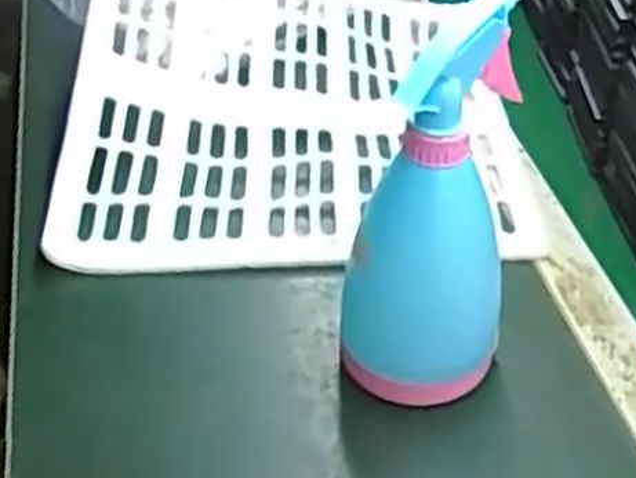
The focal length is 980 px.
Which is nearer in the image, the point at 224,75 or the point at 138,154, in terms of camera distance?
the point at 138,154

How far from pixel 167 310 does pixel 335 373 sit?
10.7 centimetres

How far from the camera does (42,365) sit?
53.4 cm

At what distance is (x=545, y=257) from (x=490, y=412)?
123 mm

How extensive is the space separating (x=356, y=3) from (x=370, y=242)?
14.29 inches

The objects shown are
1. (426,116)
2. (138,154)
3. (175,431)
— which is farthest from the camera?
(138,154)

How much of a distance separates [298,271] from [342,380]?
8.8cm

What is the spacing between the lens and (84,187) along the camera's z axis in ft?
2.036

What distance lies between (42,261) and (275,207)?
140 millimetres

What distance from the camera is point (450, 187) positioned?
0.451m

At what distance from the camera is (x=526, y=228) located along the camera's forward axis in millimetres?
611

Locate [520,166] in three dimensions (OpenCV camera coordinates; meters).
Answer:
(0.141, -0.050, 0.665)

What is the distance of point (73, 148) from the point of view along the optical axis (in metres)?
0.635

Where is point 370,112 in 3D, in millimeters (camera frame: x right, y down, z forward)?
(39, -91, 699)

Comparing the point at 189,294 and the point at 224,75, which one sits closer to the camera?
the point at 189,294

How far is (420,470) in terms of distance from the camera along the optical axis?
0.486 meters

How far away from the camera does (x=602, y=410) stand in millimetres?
504

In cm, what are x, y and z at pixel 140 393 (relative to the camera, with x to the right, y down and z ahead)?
(-8.9, 7.8, 52.2)

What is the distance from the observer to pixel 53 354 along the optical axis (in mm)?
539

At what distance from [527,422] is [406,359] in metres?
0.076

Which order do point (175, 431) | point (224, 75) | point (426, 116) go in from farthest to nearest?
point (224, 75), point (175, 431), point (426, 116)

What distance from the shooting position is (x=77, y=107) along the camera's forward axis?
64.8 cm

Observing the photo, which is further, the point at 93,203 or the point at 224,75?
the point at 224,75
